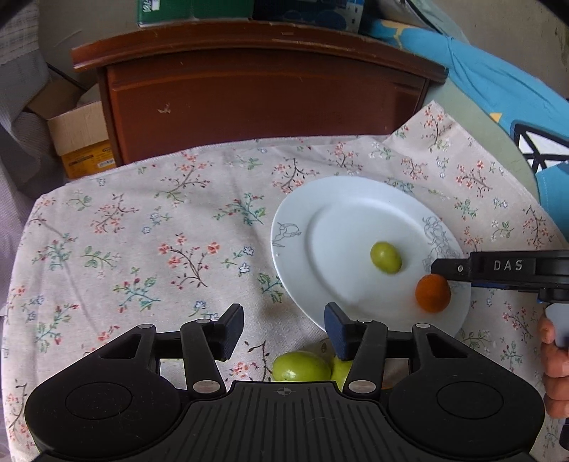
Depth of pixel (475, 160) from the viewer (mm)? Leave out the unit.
283
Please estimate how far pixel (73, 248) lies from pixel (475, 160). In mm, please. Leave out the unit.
489
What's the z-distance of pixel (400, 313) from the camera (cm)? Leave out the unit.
19.7
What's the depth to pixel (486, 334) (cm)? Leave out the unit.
19.6
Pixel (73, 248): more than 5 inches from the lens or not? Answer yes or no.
yes
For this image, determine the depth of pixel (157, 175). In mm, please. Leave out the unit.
269
